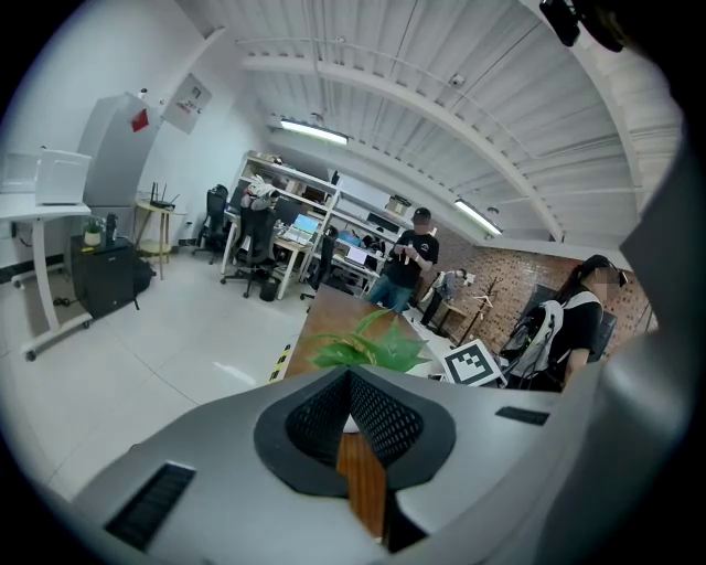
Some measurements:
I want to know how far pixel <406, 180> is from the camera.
3.10 meters
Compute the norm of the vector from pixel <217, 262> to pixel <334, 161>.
2.91 meters
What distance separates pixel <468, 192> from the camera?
2.65 meters
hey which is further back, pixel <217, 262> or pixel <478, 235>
Pixel <478, 235>
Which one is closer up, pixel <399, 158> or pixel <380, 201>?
Pixel <399, 158>
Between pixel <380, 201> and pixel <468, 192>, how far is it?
3.13 meters
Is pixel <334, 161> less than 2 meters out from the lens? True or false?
False
